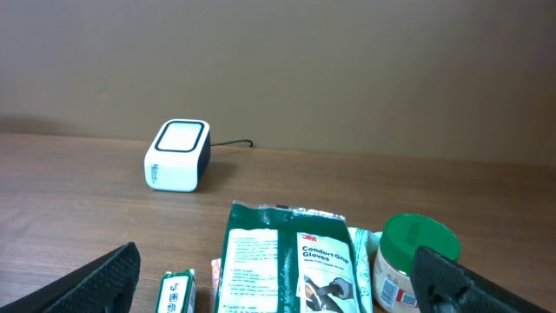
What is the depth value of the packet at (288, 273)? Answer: 10.1 inches
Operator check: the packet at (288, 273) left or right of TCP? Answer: right
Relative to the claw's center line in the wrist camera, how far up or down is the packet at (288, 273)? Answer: 5.2 inches down
